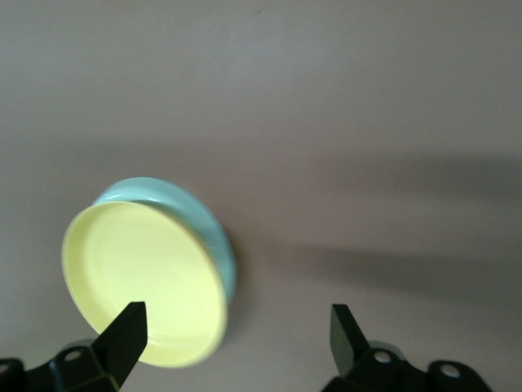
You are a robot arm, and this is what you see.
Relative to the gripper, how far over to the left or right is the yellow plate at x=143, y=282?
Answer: Roughly 11.3 cm to the left for the yellow plate at x=143, y=282.
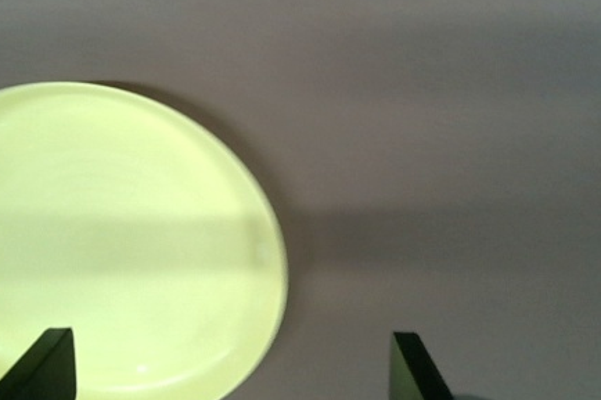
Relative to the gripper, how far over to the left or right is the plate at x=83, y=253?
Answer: Roughly 8.1 cm to the left for the plate at x=83, y=253.
